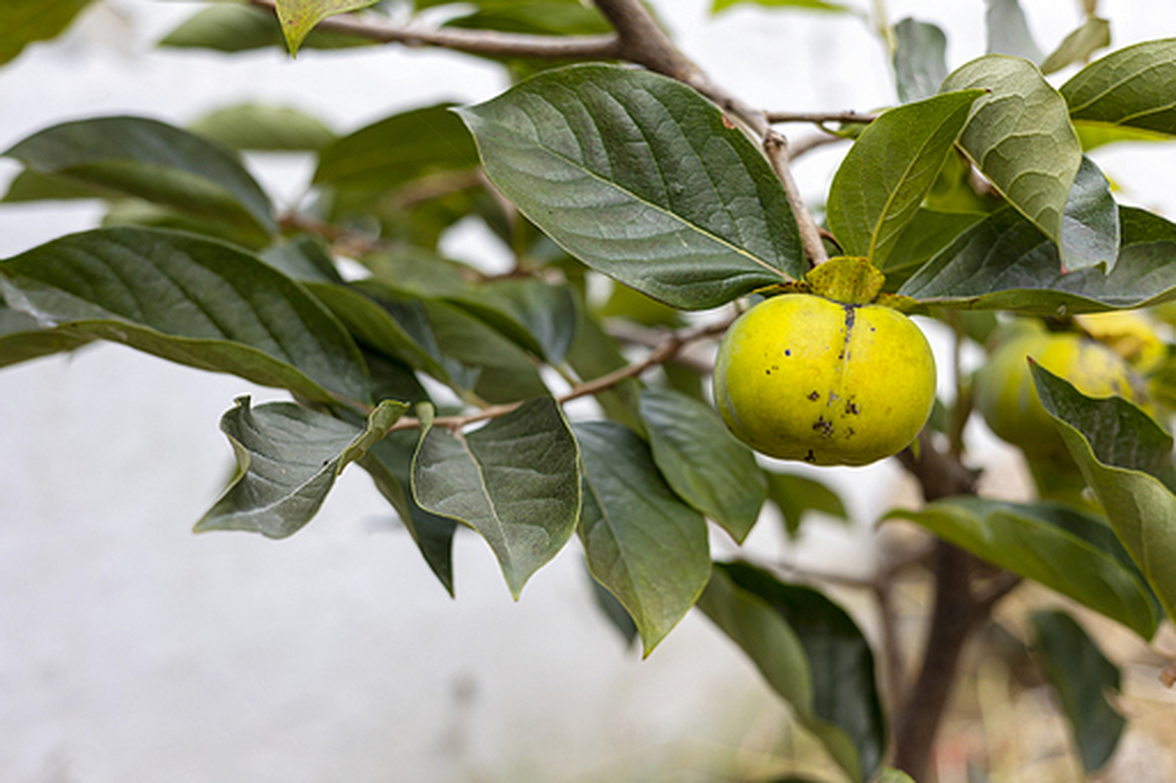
> Check whether the width of the yellow-green persimmon at pixel <825, 380> is under 20 mm.
(A) No
(B) Yes
A
> Grasp planning: width of the green leaf at pixel <639, 184>?
(A) 35 mm
(B) 57 mm
B
> What is the depth value of the green leaf at pixel <639, 184>?
(A) 146 mm
(B) 314 mm
(C) 68 mm
B
